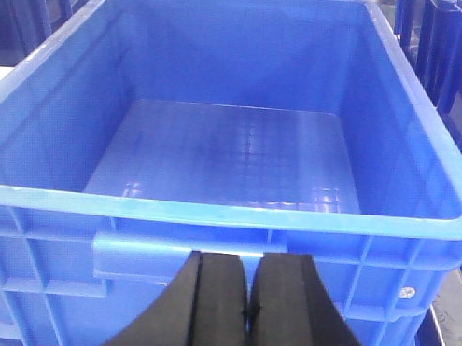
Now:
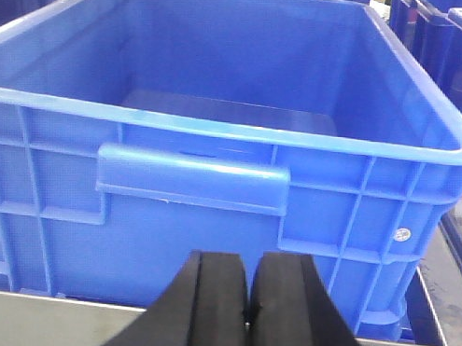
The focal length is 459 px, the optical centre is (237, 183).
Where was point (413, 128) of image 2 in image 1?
[416, 165]
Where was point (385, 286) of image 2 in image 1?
[391, 337]
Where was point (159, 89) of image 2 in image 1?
[160, 97]
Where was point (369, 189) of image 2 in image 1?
[369, 259]
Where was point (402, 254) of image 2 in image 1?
[408, 308]
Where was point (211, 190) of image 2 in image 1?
hidden
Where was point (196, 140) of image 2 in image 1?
[189, 225]
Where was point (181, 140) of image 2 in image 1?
[175, 226]
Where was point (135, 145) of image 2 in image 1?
[129, 232]
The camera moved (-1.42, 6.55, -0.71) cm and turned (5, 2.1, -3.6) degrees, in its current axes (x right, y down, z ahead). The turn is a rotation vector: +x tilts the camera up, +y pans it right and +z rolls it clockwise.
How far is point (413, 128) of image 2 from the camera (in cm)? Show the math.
In image 1: (416, 165)
Lens distortion: small
Corrected for the turn = (416, 165) rotated by (-5, -2.1, 3.6) degrees = (397, 216)
Shift in y = 216 - 128 = 88 px
Pixels from centre = 216 - 183 = 33 px
Depth = (focal length · move down - pixels from centre · move ahead) / shift = (459 · 6.55 - 33 · (-0.71)) / 88 = (3006.45 - (-23.43)) / 88 = 3029.88 / 88 = 34.4 cm
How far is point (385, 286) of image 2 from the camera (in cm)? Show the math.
In image 1: (391, 337)
Lens distortion: small
Corrected for the turn = (391, 337) rotated by (-5, -2.1, 3.6) degrees = (366, 390)
Shift in y = 390 - 286 = 104 px
Pixels from centre = 390 - 183 = 207 px
Depth = (focal length · move down - pixels from centre · move ahead) / shift = (459 · 6.55 - 207 · (-0.71)) / 104 = (3006.45 - (-146.97)) / 104 = 3153.42 / 104 = 30.3 cm
